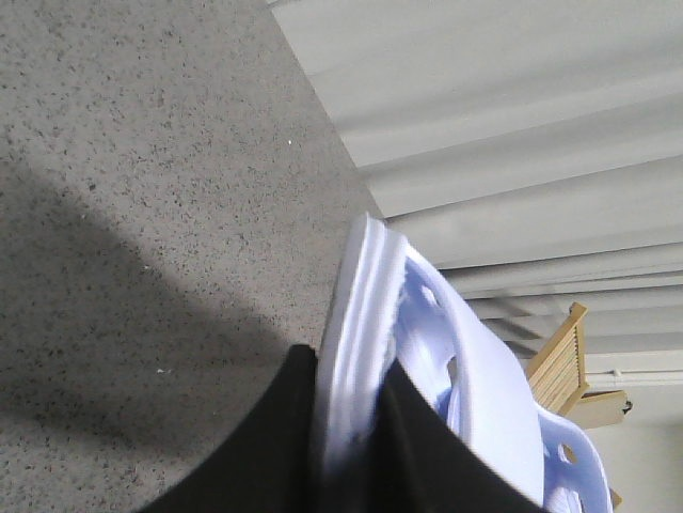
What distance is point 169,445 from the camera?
0.314 m

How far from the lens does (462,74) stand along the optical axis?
1.971ft

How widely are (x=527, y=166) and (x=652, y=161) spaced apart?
16.0 centimetres

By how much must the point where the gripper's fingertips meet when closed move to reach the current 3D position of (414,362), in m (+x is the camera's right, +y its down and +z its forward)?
(0.027, 0.014, 0.077)

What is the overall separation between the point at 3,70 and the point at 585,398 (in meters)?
1.498

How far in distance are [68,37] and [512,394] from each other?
28.0cm

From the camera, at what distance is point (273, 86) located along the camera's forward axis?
508 mm

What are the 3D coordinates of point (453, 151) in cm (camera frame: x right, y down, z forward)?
(14.4, -10.9, 68.3)

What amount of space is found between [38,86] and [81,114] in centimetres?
2.6

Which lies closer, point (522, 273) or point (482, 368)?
point (482, 368)

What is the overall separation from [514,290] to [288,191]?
0.665 m

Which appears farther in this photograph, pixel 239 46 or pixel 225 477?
pixel 239 46

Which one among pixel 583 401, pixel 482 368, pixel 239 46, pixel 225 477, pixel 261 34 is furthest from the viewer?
pixel 583 401

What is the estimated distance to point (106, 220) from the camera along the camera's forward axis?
0.291 metres

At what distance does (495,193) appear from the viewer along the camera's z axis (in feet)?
2.442

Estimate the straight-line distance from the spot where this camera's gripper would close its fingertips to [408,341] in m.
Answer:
0.084

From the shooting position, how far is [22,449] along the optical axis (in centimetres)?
23.0

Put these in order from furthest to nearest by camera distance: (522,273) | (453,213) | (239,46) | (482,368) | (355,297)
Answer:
(522,273) → (453,213) → (239,46) → (482,368) → (355,297)

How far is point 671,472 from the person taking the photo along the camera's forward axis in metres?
1.534

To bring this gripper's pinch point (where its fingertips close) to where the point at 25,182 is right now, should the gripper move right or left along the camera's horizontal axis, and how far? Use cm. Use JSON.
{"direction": "left", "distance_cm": 14.8}

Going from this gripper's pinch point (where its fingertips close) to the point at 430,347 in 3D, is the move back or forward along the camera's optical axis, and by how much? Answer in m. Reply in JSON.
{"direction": "forward", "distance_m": 0.067}

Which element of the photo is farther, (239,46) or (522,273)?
(522,273)

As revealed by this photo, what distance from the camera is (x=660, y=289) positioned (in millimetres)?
964

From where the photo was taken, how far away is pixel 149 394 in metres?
0.305

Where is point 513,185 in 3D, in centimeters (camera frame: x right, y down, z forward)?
(23.6, -6.9, 72.5)

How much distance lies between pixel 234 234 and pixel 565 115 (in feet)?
1.363

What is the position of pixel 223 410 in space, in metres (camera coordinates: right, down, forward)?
(-0.083, 0.123, 0.369)
